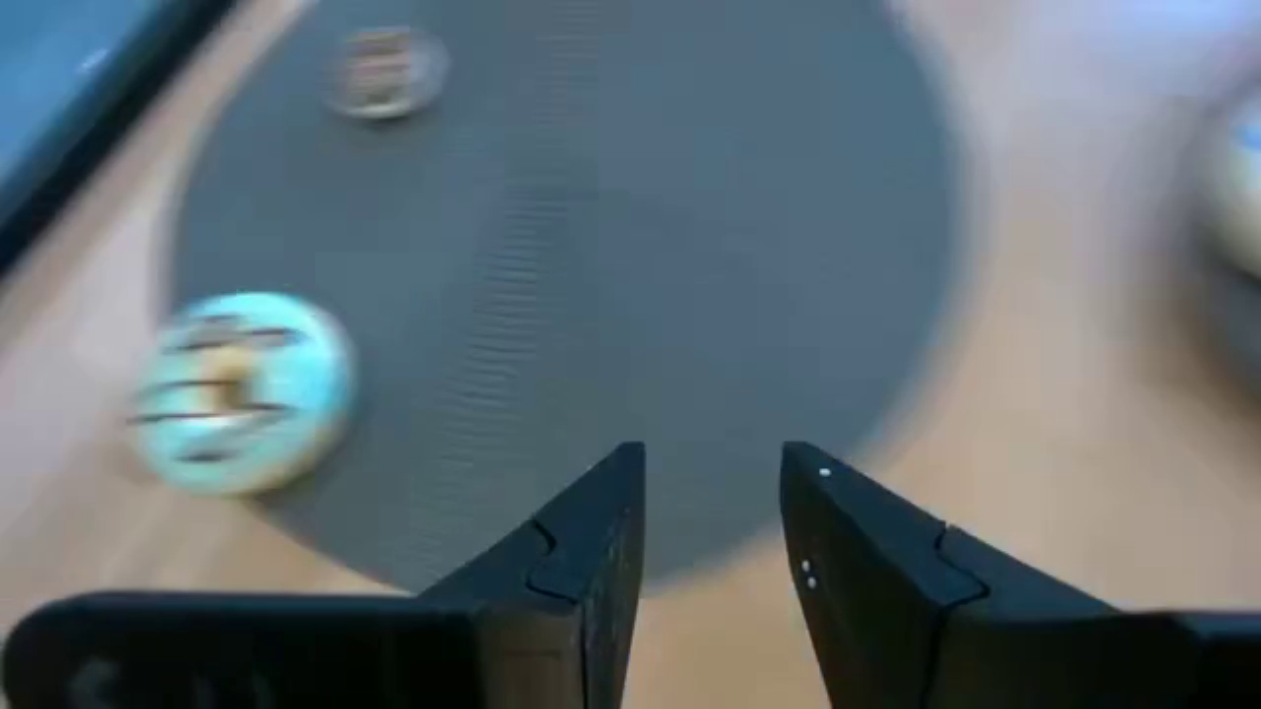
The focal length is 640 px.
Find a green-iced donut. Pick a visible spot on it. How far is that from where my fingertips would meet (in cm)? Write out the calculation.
Where the fingertips would meet: pixel (694, 474), depth ≈ 11.0 cm
Green-iced donut: pixel (241, 386), depth ≈ 23.7 cm
Ahead = object depth - fingertip depth = 23.7 - 11.0 = 12.7 cm
Right of the fingertips ≈ -15.8 cm
Down from the fingertips ≈ -1.0 cm
Distance = √(ahead² + right² + down²) = √(12.7² + (-15.8)² + (-1.0)²) = 20.3 cm
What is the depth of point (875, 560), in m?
0.07
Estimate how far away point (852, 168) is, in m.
0.28
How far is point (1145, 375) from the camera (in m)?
0.24
